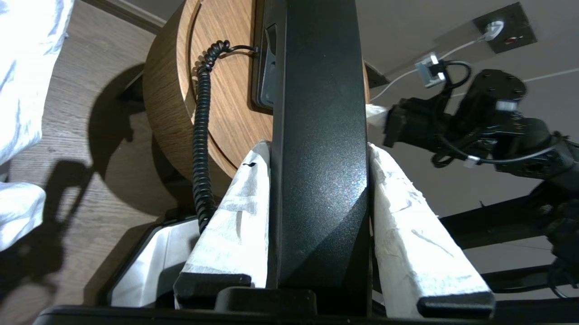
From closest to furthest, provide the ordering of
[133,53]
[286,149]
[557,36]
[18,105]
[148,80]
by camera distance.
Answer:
1. [286,149]
2. [18,105]
3. [148,80]
4. [557,36]
5. [133,53]

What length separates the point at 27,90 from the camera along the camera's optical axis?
12.37 inches

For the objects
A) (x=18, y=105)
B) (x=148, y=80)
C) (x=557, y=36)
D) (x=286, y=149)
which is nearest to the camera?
(x=286, y=149)

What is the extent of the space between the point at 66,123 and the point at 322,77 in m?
0.91

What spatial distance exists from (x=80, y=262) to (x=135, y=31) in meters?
0.70

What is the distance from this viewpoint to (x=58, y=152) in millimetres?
765

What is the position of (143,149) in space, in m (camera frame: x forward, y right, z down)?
(0.912, -0.460, -0.052)

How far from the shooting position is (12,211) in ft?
1.02

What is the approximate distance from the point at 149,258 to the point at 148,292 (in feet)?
0.24

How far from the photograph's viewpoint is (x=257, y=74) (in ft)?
1.38

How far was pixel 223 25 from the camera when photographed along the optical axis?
1.359 feet

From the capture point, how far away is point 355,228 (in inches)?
3.67

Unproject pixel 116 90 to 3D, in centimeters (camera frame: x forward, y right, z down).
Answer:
(86.2, -51.4, -22.2)

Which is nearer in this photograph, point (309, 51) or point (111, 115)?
point (309, 51)

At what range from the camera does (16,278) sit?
2.321 ft

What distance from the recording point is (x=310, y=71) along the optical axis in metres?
0.11

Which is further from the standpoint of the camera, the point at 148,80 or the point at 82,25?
the point at 82,25

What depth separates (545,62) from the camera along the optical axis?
82.0 centimetres

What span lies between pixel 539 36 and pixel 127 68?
44.87 inches

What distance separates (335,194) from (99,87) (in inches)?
37.60

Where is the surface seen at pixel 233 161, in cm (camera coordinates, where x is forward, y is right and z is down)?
(40.4, -7.8, -0.6)

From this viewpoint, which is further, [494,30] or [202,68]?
[494,30]

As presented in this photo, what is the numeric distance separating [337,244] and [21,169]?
917 millimetres
